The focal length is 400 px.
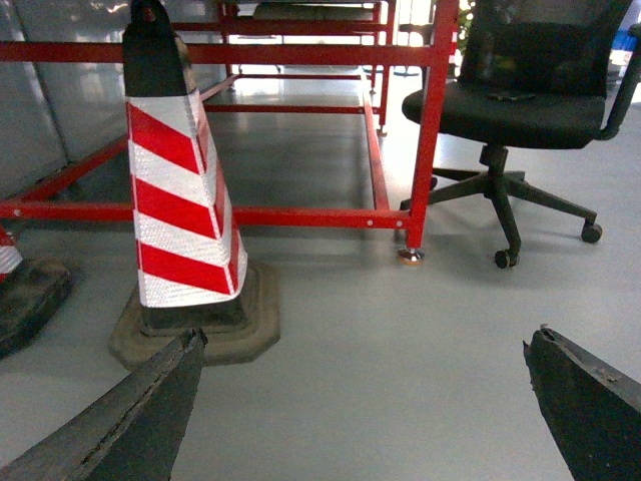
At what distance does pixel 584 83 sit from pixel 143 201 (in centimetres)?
126.4

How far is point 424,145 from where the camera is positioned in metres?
1.00

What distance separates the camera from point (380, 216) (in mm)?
1117

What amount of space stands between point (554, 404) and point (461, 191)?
1.31 meters

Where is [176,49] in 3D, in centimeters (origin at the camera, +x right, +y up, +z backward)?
(-25.4, 33.8, -67.3)

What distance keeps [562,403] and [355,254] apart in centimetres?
114.3

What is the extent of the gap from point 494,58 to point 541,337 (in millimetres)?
1473

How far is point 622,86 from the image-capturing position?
102.6 cm

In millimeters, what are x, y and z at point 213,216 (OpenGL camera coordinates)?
(-223, 65, -789)

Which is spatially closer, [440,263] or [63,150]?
[440,263]

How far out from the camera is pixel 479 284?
3.593ft

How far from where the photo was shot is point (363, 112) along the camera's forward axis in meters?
2.31

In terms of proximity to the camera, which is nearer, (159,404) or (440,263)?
(159,404)

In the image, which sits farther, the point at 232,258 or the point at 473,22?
the point at 473,22

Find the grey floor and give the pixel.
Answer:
(401,341)

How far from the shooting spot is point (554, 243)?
1.28 meters

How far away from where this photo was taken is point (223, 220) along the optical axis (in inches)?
33.33

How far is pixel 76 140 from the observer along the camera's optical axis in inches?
65.15
